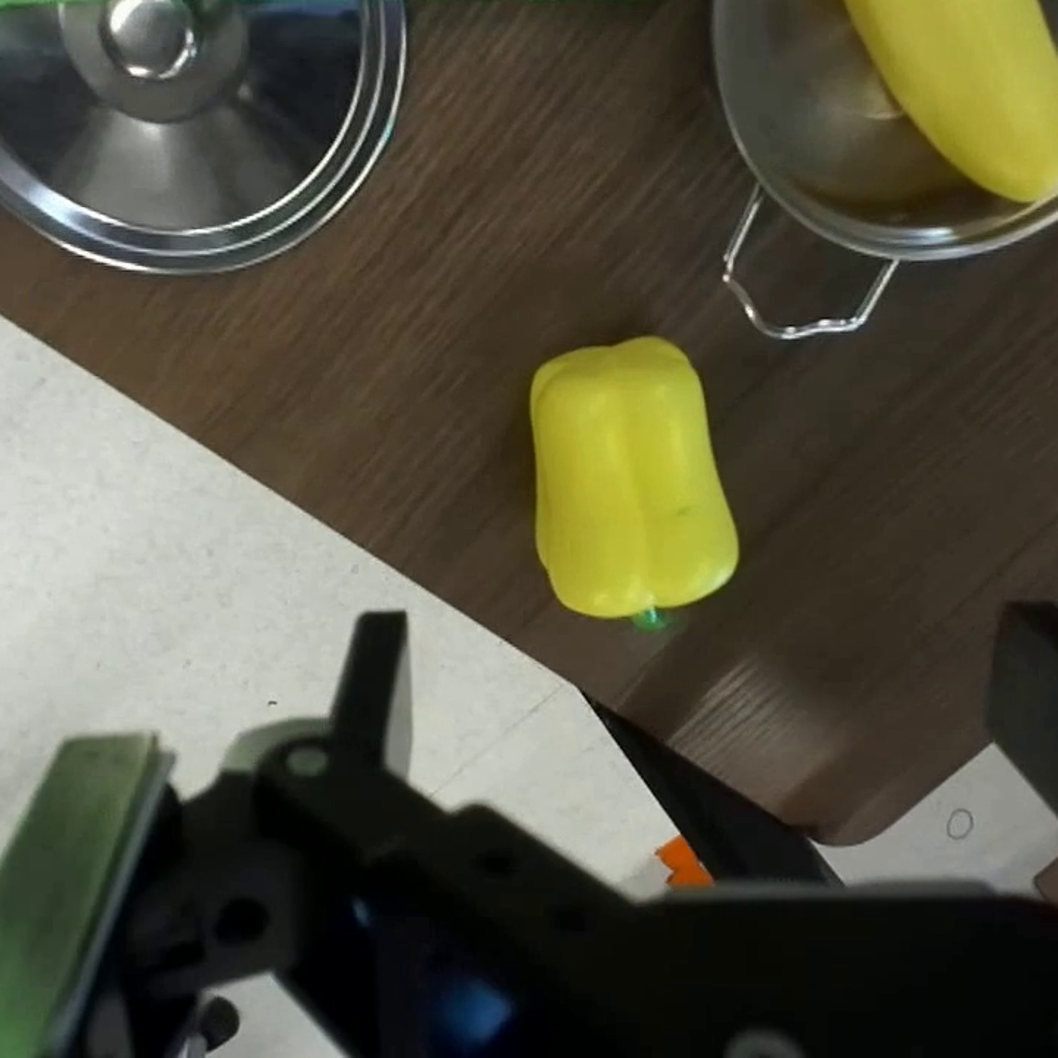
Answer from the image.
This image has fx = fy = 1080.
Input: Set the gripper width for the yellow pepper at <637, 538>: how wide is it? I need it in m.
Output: 0.043
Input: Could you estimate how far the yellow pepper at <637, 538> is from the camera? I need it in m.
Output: 0.249
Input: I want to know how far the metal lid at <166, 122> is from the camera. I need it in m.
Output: 0.229
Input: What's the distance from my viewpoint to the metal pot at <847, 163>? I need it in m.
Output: 0.245
